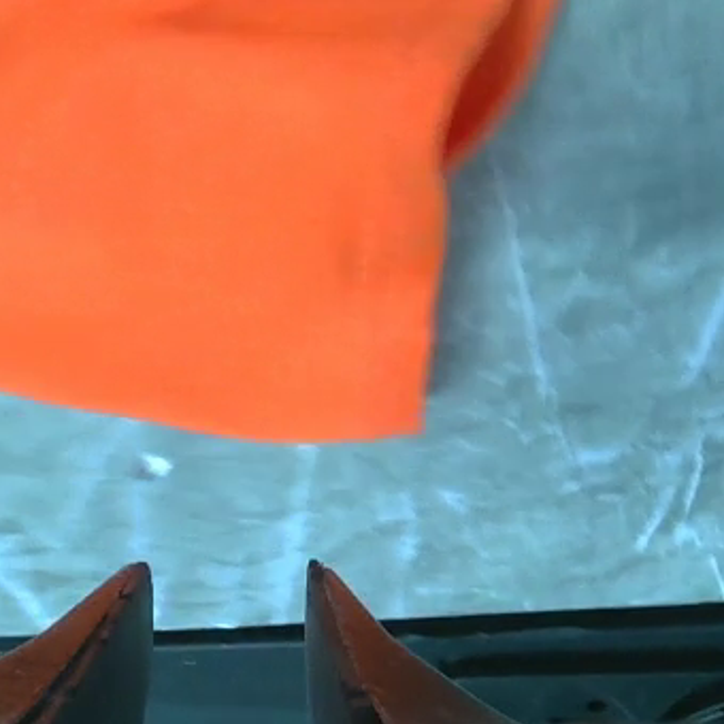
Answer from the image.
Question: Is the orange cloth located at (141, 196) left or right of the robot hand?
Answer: Left.

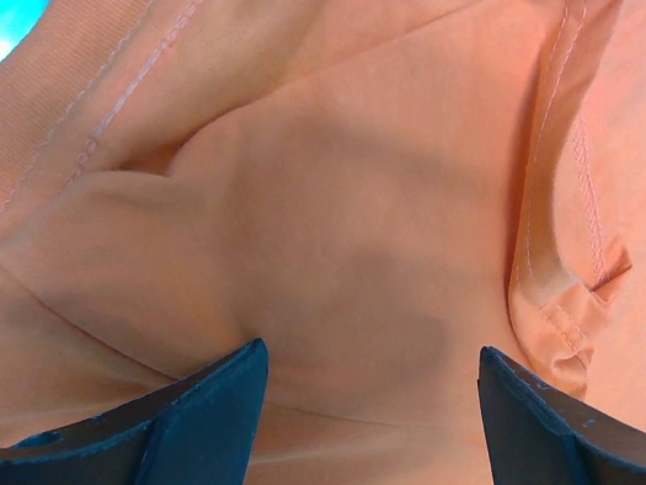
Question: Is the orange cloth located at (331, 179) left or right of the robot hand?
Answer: Left.

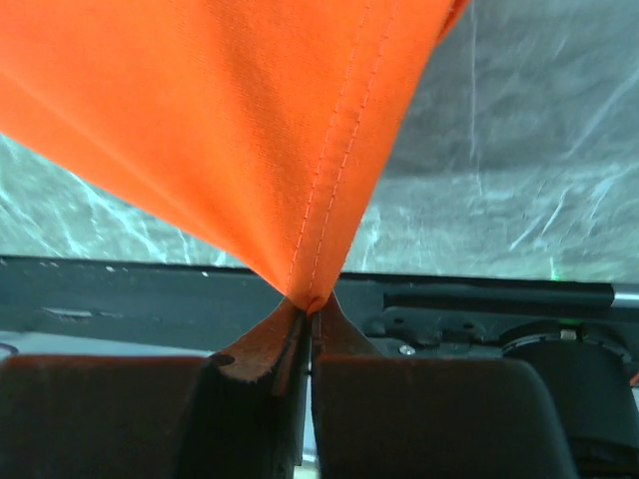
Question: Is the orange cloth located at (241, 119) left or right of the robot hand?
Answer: Left.

